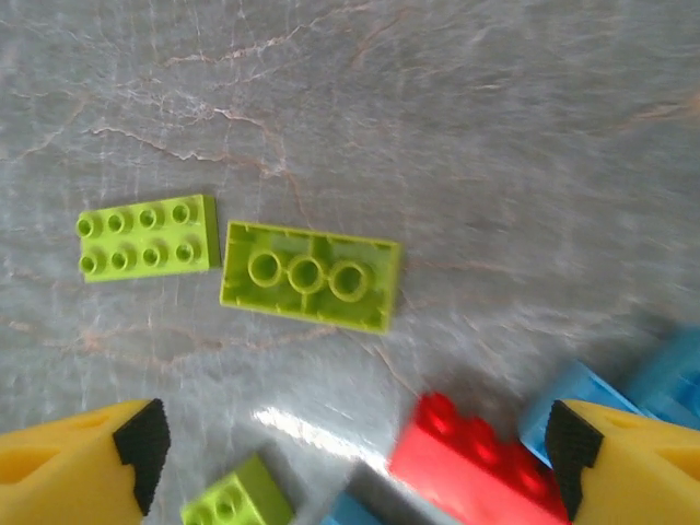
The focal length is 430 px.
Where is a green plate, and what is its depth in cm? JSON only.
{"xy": [144, 238], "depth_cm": 18.3}
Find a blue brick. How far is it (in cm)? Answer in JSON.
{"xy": [574, 384], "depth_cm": 13.6}
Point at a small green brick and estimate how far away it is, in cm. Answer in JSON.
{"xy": [235, 502], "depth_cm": 16.5}
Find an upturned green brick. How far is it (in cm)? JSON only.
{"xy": [312, 276], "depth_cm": 15.8}
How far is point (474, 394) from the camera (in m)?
0.162
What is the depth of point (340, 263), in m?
0.152
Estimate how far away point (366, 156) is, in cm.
17.0
